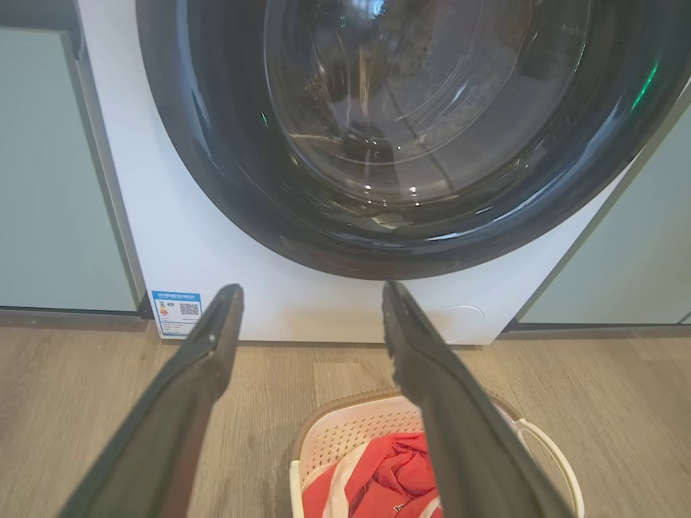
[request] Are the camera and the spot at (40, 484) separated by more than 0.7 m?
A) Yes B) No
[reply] B
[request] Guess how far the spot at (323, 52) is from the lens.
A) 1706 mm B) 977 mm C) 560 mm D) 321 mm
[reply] D
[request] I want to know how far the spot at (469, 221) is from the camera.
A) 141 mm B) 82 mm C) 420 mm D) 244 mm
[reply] C
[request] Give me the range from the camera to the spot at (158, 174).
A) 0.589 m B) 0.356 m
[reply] B
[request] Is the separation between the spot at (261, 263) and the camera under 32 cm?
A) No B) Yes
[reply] A
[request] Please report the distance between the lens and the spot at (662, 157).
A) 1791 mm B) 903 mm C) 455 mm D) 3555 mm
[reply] C
